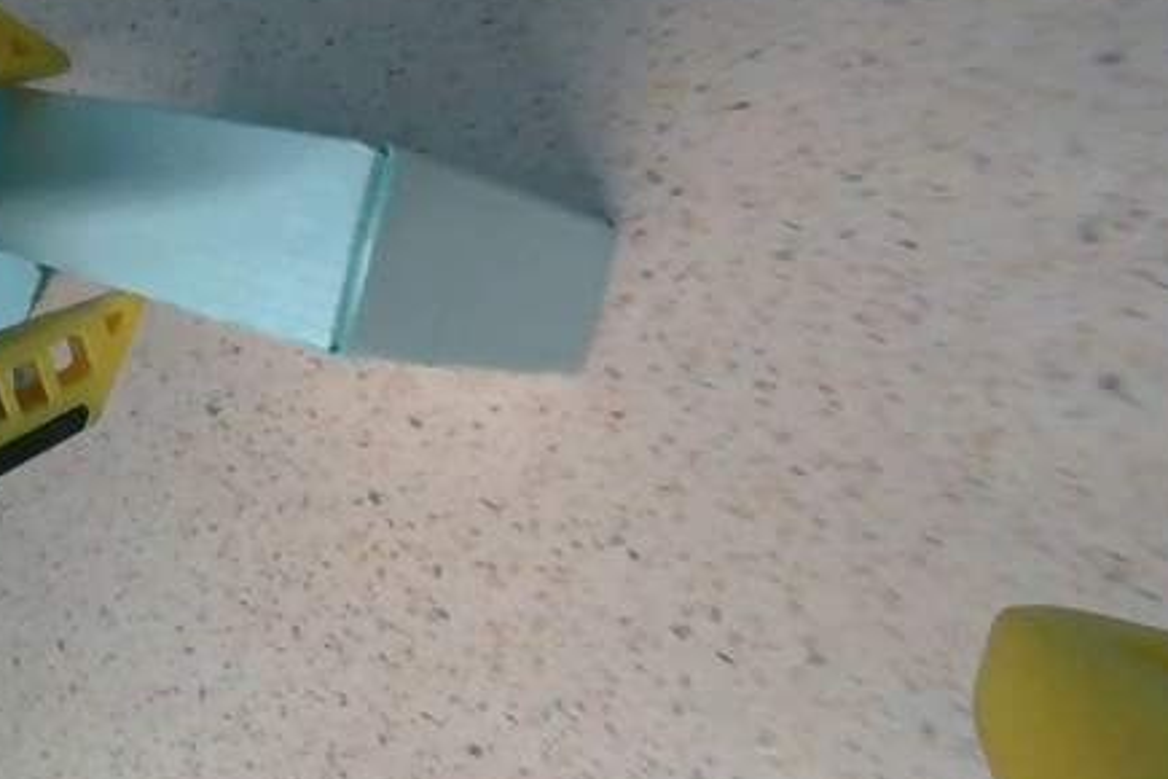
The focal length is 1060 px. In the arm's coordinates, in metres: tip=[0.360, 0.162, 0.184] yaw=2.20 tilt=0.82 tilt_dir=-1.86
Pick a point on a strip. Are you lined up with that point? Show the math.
Strip: pixel (245, 248)
Where the gripper would land if lowered vertically: (868, 524)
Offset right in the picture ≈ -0.089 m
Offset up in the picture ≈ 0.056 m
Picture right, in the arm's axes = (cos(yaw), sin(yaw)) = (cos(2.20), sin(2.20)) = (-0.589, 0.808)
Picture up, in the arm's axes = (-sin(yaw), cos(yaw)) = (-0.808, -0.589)
Move = offset right × picture right + offset up × picture up = -0.089 × (-0.589, 0.808) + 0.056 × (-0.808, -0.589) = (0.007, -0.105) m
Goal = tip + move = (0.360, 0.162) + (0.007, -0.105) = (0.367, 0.057) m
Length of the move = √(0.007² + (-0.105)²) = 0.105 m
Lined up (within 0.02 m)? 0.105 ≥ 0.02, so no
